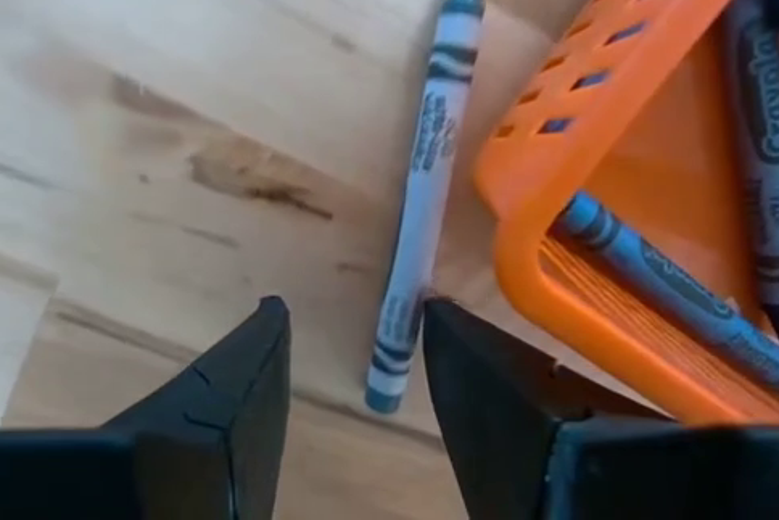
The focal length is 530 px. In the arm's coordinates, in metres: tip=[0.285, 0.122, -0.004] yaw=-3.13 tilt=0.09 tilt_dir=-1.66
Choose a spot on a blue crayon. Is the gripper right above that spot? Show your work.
Blue crayon: at (424, 197)
Spot straight below the gripper: (364, 306)
Error right in the picture ≈ 0.011 m
Error up in the picture ≈ 0.026 m
Picture right, in the arm's axes = (cos(yaw), sin(yaw)) = (cos(-3.13), sin(-3.13)) = (-1.000, -0.012)
Picture up, in the arm's axes = (-sin(yaw), cos(yaw)) = (0.012, -1.000)
Move = error right × picture right + error up × picture up = 0.011 × (-1.000, -0.012) + 0.026 × (0.012, -1.000) = (-0.011, -0.026) m
Target = tip + move = (0.285, 0.122) + (-0.011, -0.026) = (0.274, 0.096) m
Distance to move = √((-0.011)² + (-0.026)²) = 0.028 m
Lined up (within 0.02 m)? 0.028 ≥ 0.02, so no
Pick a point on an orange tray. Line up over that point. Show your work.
Orange tray: at (628, 166)
Spot straight below the gripper: (364, 306)
Error right in the picture ≈ 0.054 m
Error up in the picture ≈ 0.031 m
Picture right, in the arm's axes = (cos(yaw), sin(yaw)) = (cos(-3.13), sin(-3.13)) = (-1.000, -0.012)
Picture up, in the arm's axes = (-sin(yaw), cos(yaw)) = (0.012, -1.000)
Move = error right × picture right + error up × picture up = 0.054 × (-1.000, -0.012) + 0.031 × (0.012, -1.000) = (-0.054, -0.032) m
Target = tip + move = (0.285, 0.122) + (-0.054, -0.032) = (0.231, 0.090) m
Distance to move = √((-0.054)² + (-0.032)²) = 0.063 m
Lined up to begin with (within 0.02 m)? 0.063 ≥ 0.02, so no
